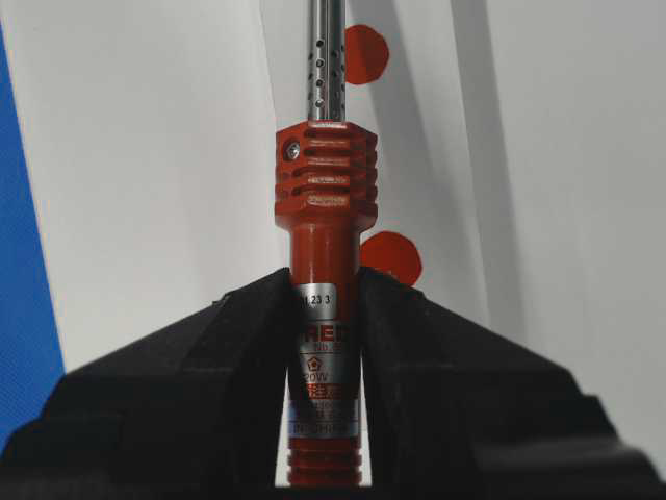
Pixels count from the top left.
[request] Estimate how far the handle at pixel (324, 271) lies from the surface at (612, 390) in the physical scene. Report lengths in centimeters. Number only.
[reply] 12.3
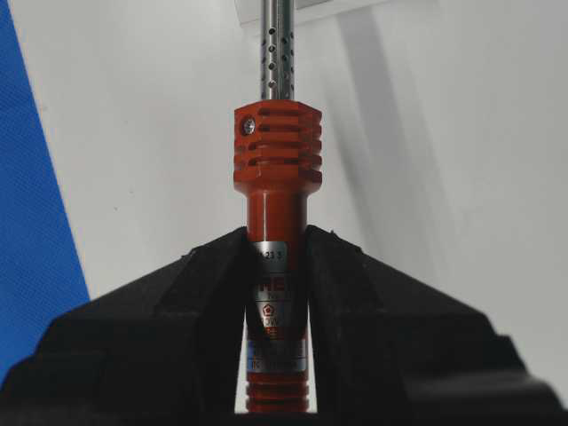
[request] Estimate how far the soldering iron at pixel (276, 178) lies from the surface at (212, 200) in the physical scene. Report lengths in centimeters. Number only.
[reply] 7.1
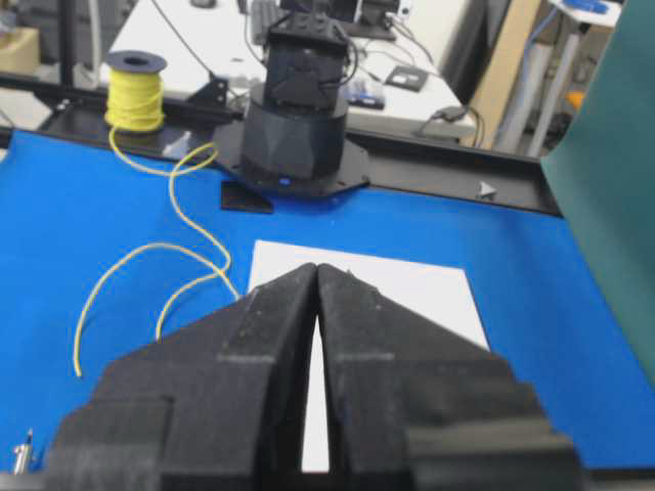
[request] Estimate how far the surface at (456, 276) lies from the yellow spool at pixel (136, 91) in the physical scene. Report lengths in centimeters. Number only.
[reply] 46.8
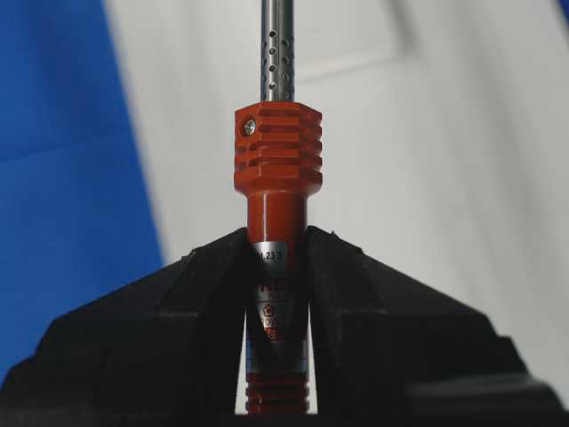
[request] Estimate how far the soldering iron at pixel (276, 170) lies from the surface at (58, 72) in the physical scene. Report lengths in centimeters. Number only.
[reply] 21.8
